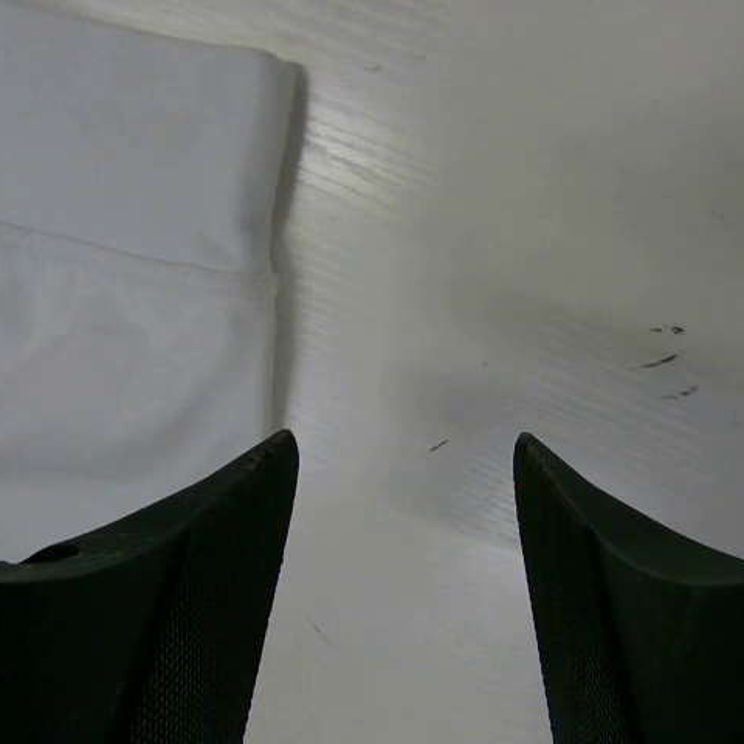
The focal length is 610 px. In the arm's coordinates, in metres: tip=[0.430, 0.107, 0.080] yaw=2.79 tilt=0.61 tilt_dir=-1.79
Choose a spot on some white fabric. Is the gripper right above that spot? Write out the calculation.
White fabric: at (98, 158)
Going straight down, the gripper lands at: (429, 373)
Gap right in the image ≈ -0.110 m
Gap up in the image ≈ 0.071 m
Image right, in the arm's axes = (cos(yaw), sin(yaw)) = (cos(2.79), sin(2.79)) = (-0.939, 0.344)
Image up, in the arm's axes = (-sin(yaw), cos(yaw)) = (-0.344, -0.939)
Move = gap right * image right + gap up * image up = -0.110 * (-0.939, 0.344) + 0.071 * (-0.344, -0.939) = (0.079, -0.105) m
New position = tip + move = (0.430, 0.107) + (0.079, -0.105) = (0.509, 0.002) m
Length of the move = sqrt(0.079^2 + (-0.105)^2) = 0.131 m
Lined up (within 0.02 m)? 0.131 >= 0.02, so no
